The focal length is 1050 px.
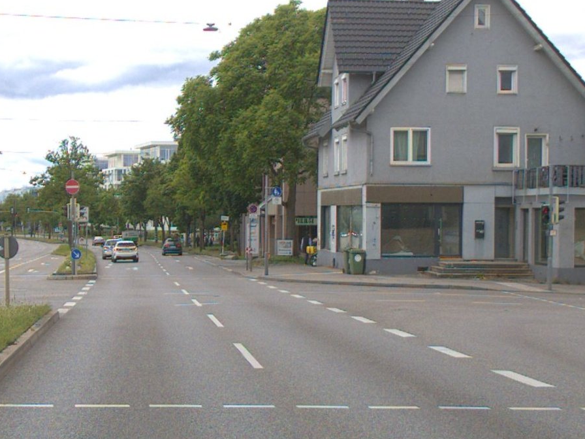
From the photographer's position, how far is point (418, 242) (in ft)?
148

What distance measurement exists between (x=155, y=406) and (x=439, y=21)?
3726 cm

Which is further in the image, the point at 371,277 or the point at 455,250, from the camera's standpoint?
the point at 455,250

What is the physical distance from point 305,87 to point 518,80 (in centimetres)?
1675

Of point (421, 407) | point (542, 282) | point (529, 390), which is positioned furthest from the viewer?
point (542, 282)

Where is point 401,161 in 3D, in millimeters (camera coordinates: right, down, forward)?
(4482, -2298, 44786)

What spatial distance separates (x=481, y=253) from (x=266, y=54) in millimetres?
22129

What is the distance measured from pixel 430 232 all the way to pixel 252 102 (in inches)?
633

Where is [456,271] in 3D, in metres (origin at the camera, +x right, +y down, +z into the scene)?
(6.54, 2.00, 43.45)

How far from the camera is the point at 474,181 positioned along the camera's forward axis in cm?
4522

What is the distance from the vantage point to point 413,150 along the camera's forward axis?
44992mm

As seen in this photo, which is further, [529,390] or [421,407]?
[529,390]

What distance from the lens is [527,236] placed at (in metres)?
45.2

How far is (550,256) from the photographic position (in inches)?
1515

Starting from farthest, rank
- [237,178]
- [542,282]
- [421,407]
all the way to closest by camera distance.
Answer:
[237,178]
[542,282]
[421,407]

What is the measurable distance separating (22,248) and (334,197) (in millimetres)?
32856

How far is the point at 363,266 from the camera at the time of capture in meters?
44.6

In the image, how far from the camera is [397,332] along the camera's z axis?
61.1 feet

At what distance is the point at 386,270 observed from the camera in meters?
44.6

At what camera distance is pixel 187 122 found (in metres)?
62.8

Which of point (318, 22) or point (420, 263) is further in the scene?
point (318, 22)

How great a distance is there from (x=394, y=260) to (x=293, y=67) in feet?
63.1

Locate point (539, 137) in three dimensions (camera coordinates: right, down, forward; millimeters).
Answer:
(10311, -3268, 45934)
